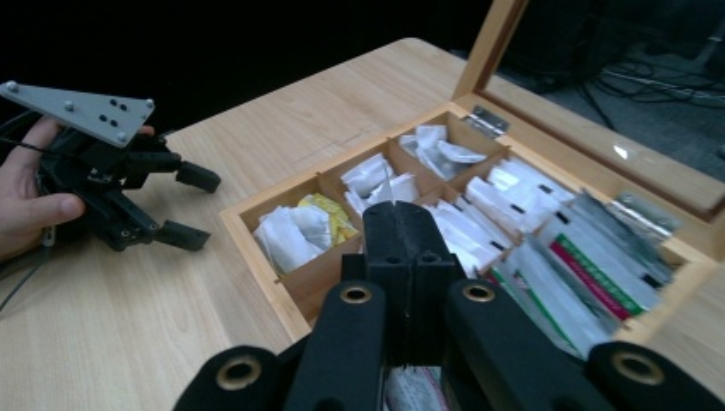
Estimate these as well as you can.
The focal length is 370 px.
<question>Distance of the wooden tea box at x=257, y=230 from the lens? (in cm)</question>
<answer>27.0 cm.</answer>
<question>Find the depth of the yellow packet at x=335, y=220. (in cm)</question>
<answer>26.9 cm.</answer>
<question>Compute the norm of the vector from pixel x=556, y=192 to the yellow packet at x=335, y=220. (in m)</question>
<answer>0.162 m.</answer>
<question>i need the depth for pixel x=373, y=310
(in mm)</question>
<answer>64 mm.</answer>
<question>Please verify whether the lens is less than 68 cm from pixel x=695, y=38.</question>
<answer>No.</answer>
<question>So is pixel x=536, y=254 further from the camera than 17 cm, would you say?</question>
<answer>Yes.</answer>
